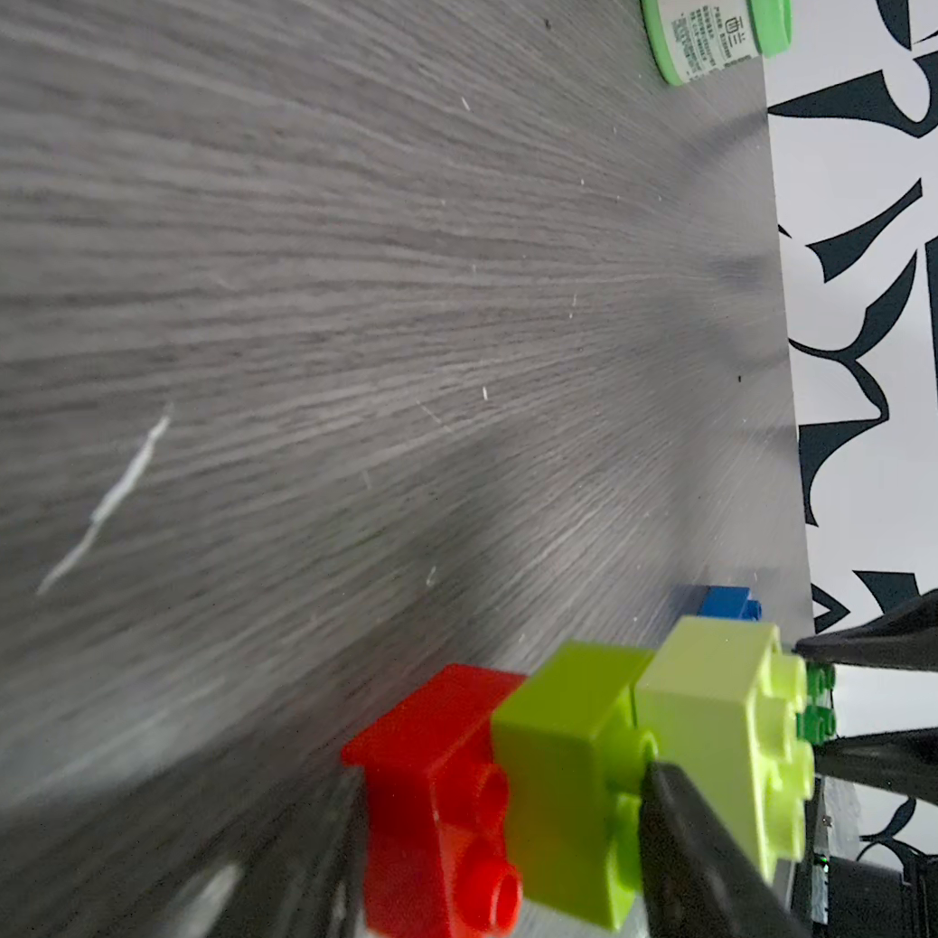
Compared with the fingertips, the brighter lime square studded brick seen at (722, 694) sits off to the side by 3.6 centimetres right.
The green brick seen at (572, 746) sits 2.1 centimetres from the gripper's fingertips.
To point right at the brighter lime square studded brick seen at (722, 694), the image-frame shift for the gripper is up.
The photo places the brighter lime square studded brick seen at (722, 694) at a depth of 9.0 centimetres.
